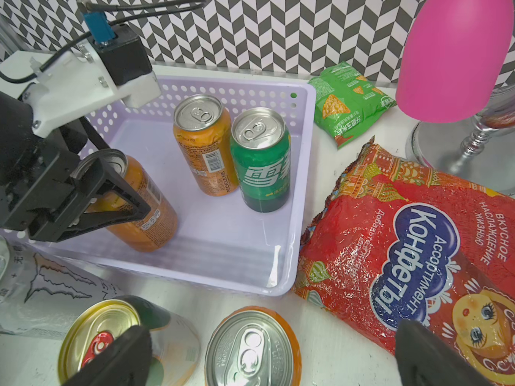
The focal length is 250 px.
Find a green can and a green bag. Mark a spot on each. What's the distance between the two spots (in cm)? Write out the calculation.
Green can: pixel (262, 161), depth ≈ 25.4 cm
Green bag: pixel (347, 102), depth ≈ 39.2 cm
Difference in the image plane ≈ 16.4 cm
Depth difference = 39.2 - 25.4 = 13.8 cm
Total distance = √(difference in the image plane² + depth difference²) = √(16.4² + 13.8²) = 21.4 cm
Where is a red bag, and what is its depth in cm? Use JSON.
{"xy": [425, 256], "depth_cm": 25.0}
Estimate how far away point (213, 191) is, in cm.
34.2
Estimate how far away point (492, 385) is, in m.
0.06
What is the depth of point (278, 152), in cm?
25.6
